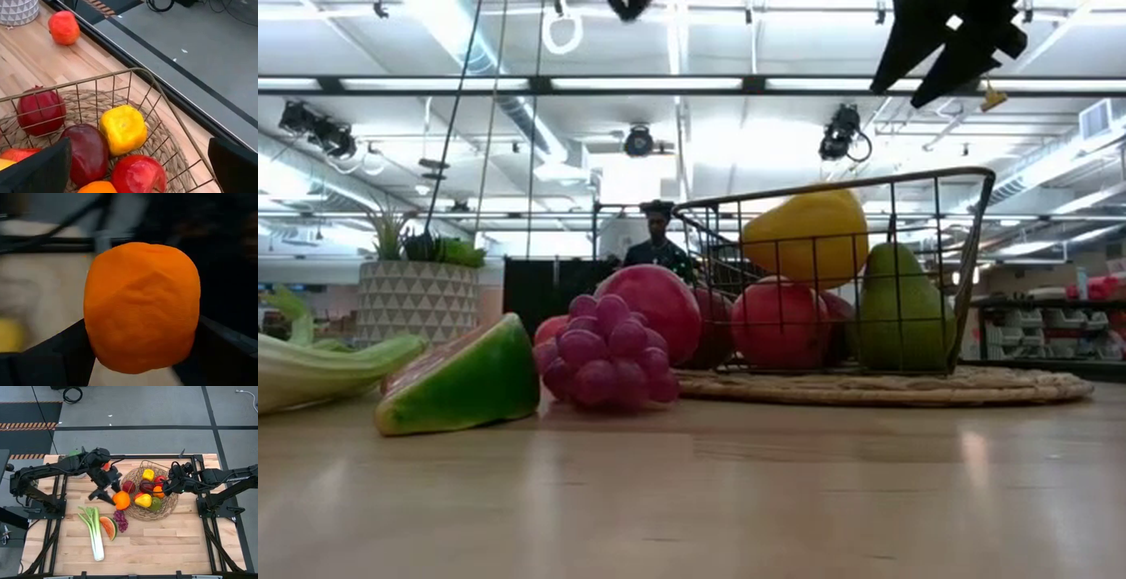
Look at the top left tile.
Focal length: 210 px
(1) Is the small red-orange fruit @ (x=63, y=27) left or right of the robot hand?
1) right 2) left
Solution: 2
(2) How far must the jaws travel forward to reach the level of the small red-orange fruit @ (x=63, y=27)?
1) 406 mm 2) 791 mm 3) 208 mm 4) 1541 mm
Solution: 1
